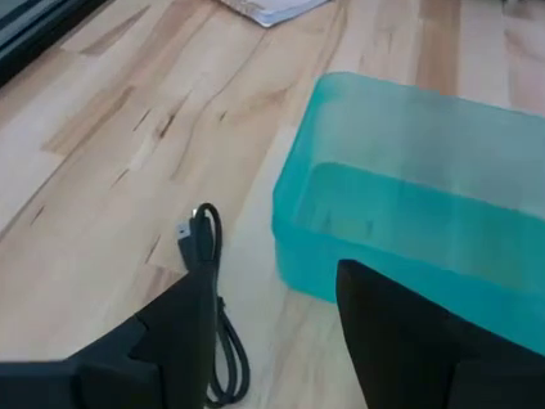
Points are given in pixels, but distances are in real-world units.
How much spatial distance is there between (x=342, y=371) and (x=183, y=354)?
164mm

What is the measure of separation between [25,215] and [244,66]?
0.220 metres

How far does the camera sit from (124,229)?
0.815 feet

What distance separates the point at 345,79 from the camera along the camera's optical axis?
10.13 inches

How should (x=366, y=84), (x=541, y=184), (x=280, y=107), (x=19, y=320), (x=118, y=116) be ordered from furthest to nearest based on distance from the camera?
1. (x=280, y=107)
2. (x=118, y=116)
3. (x=541, y=184)
4. (x=366, y=84)
5. (x=19, y=320)

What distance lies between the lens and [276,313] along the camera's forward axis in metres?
0.226

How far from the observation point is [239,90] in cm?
34.7

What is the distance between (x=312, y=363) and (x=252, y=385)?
3.3 cm

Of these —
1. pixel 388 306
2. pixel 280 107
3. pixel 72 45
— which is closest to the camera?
pixel 388 306

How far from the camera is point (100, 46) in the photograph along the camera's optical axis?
0.368 m

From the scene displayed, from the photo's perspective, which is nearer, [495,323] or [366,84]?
[495,323]

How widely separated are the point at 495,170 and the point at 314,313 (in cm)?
16.3

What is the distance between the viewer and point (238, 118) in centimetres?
32.4

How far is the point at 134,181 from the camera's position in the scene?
0.894ft

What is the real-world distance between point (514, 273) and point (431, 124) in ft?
0.338

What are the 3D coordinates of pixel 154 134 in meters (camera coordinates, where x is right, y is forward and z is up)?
(-0.088, 0.303, 0.052)

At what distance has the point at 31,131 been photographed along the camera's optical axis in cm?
29.2

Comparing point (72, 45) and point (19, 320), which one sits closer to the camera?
point (19, 320)

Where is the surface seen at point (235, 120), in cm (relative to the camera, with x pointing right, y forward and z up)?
(-2.9, 32.2, 6.5)

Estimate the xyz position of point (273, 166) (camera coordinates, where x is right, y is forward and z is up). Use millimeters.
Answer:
(0, 295, 27)

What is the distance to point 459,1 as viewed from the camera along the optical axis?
1.582ft

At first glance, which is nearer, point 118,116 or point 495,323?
point 495,323

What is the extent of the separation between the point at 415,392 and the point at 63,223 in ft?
0.767
